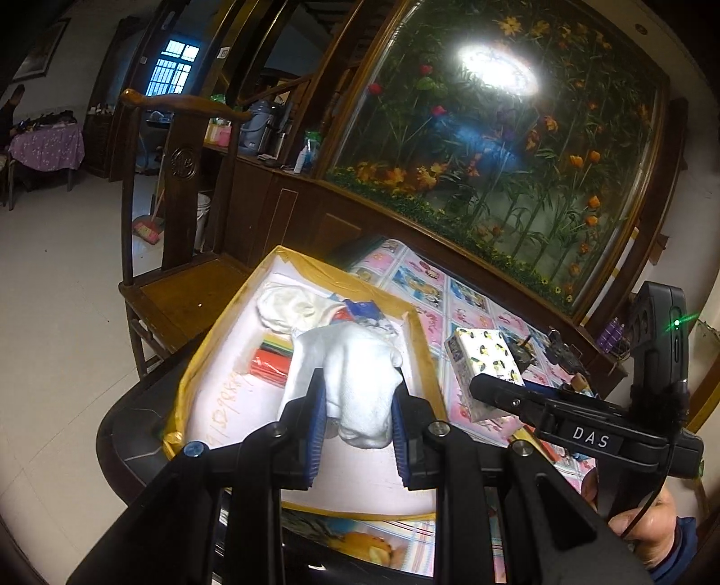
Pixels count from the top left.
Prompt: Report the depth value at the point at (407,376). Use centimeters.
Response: 34.7 centimeters

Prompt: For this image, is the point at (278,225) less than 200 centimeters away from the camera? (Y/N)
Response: Y

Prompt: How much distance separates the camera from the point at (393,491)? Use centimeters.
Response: 20.0 centimeters

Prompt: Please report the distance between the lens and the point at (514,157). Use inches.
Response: 46.7 inches

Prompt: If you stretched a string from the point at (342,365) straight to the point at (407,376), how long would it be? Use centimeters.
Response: 25.9 centimeters

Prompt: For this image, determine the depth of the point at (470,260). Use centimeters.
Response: 139.2 centimeters

